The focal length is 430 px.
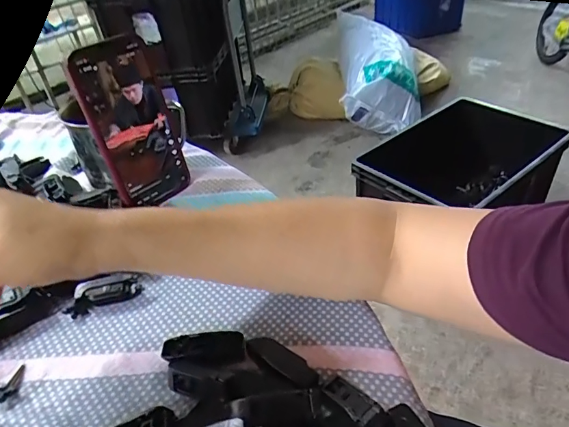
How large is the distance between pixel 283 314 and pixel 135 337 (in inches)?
4.44

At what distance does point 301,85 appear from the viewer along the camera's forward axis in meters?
2.44

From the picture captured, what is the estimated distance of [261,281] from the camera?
0.32 metres

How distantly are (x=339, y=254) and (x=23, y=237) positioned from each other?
0.19 meters

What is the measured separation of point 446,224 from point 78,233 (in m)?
0.24

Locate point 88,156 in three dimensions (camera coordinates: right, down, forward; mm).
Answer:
(-206, -60, 458)

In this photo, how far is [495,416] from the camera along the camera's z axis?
3.365 ft

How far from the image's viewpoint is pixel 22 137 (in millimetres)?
584

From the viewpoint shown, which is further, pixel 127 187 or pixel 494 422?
pixel 494 422

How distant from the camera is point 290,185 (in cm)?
173.9

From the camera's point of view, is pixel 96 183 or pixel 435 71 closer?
pixel 96 183

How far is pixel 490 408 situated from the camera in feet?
3.40

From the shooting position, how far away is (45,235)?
247 millimetres

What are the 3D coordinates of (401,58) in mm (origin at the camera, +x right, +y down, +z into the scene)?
(580, -765, 2148)

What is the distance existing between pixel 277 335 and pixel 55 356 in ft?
0.54

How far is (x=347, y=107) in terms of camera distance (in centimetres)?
198.4

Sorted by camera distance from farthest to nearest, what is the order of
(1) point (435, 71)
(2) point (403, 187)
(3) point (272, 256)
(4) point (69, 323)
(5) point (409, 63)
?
(1) point (435, 71) > (5) point (409, 63) > (2) point (403, 187) > (4) point (69, 323) > (3) point (272, 256)

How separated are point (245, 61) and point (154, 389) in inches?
92.14

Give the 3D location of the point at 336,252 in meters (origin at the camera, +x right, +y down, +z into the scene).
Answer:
(0.036, 0.027, 0.301)

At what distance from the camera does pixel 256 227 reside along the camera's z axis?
0.960 ft

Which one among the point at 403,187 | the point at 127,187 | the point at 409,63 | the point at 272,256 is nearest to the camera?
the point at 272,256

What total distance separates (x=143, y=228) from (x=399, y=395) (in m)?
0.19
